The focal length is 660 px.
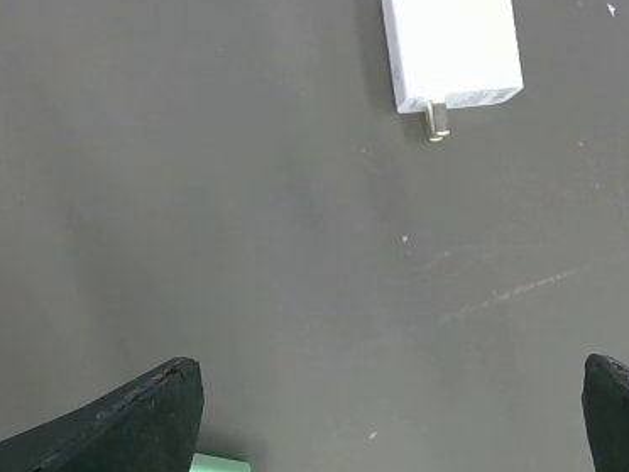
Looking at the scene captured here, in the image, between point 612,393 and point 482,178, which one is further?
point 482,178

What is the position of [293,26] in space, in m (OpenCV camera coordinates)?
(-0.009, -0.096, 0.313)

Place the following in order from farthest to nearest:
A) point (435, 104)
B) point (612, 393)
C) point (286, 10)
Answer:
point (286, 10), point (435, 104), point (612, 393)

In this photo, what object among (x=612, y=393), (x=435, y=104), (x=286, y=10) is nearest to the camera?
(x=612, y=393)

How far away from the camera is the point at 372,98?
0.31 m

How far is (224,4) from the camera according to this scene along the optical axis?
0.31 metres

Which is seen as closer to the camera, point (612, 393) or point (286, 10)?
point (612, 393)

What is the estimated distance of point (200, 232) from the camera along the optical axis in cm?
30.4

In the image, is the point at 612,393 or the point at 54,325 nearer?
the point at 612,393

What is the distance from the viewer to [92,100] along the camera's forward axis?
30.6cm

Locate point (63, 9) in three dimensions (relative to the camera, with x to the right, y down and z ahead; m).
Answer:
(-0.108, -0.098, 0.308)

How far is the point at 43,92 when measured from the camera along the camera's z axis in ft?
1.00

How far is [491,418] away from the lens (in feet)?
1.00

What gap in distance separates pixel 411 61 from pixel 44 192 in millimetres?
168

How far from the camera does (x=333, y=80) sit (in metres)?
0.31

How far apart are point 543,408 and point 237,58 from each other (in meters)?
0.22

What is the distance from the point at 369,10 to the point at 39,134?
0.517ft

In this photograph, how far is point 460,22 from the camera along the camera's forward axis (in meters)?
0.29

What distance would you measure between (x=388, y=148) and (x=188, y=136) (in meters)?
0.09

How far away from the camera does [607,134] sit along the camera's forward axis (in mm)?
319

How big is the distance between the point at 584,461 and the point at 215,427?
0.590 feet

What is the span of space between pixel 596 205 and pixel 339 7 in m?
0.16

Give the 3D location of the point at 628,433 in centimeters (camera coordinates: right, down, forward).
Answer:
(5.7, 3.6, 11.1)
